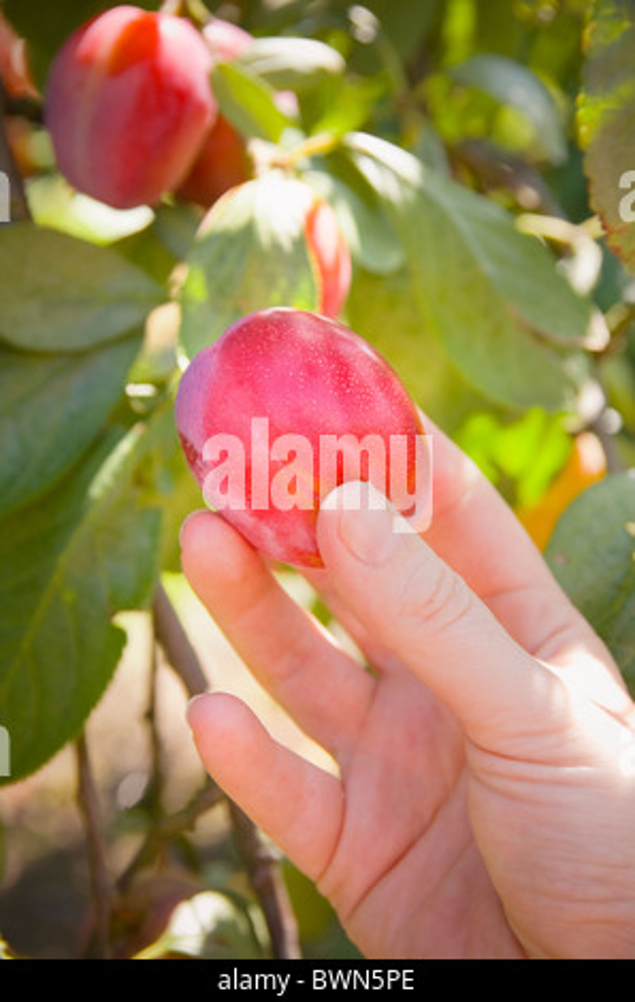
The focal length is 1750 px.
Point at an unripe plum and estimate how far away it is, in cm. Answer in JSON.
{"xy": [295, 427], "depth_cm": 30.1}
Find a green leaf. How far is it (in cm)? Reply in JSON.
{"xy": [482, 282], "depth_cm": 38.6}
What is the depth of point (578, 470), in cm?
42.9
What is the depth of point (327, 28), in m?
0.423
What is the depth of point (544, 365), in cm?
39.2
